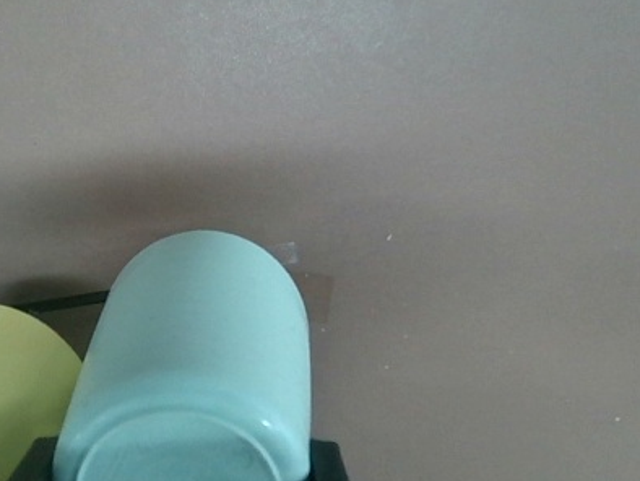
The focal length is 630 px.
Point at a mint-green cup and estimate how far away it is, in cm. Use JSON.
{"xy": [182, 459], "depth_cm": 13.1}
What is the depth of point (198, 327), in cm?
15.0
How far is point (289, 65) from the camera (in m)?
0.27
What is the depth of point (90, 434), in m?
0.13
